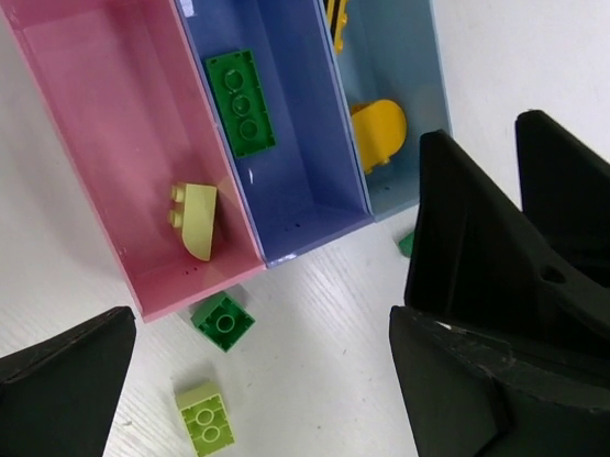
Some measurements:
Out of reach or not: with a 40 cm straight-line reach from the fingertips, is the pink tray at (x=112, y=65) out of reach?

no

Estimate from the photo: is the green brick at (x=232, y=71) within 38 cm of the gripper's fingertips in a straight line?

yes

